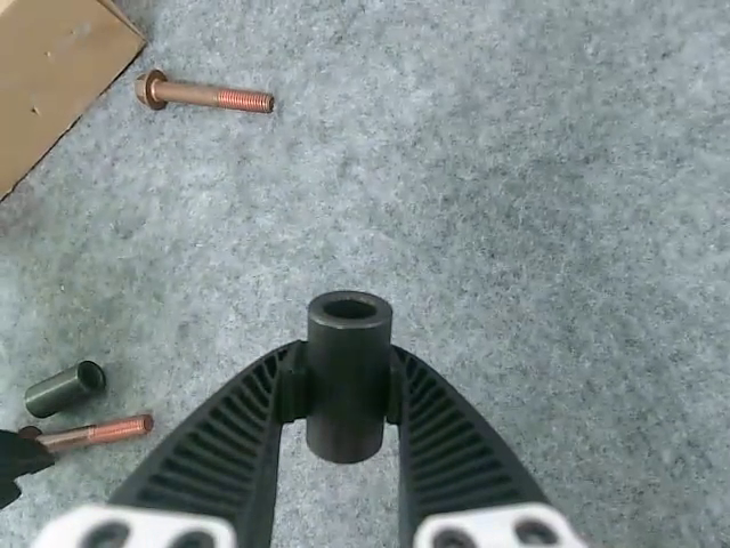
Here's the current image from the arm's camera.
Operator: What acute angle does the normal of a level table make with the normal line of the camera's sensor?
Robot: ~18 degrees
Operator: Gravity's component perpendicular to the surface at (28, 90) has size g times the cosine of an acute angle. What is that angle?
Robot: ~89 degrees
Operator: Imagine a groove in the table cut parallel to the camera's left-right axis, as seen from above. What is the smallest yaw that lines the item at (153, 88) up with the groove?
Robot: ~9 degrees
